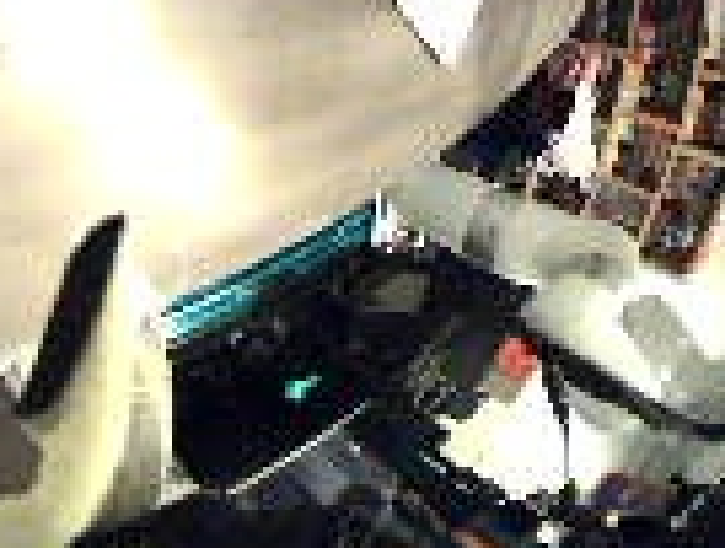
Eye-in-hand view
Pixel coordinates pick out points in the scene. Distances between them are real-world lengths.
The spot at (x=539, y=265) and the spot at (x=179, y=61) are 43.5 cm apart.
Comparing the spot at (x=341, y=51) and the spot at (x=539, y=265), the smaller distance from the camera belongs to the spot at (x=341, y=51).
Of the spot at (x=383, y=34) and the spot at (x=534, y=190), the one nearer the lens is the spot at (x=383, y=34).
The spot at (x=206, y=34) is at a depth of 16.4 cm.
